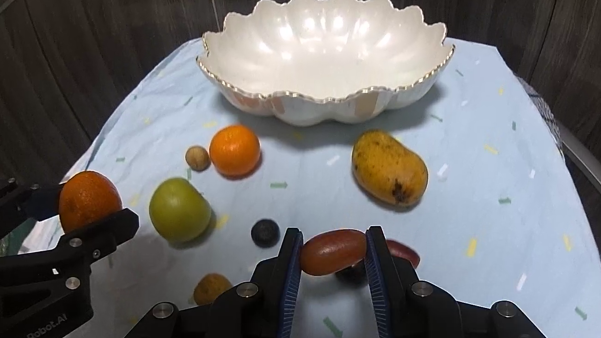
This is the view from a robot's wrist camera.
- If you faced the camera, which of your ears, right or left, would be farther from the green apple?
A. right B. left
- B. left
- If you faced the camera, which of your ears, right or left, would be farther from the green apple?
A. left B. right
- A. left
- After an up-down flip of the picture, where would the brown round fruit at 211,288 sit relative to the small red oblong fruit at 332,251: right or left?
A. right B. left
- B. left
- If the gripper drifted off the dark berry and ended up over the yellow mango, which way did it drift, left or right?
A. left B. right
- B. right
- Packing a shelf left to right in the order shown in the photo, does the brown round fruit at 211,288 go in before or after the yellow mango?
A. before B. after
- A. before
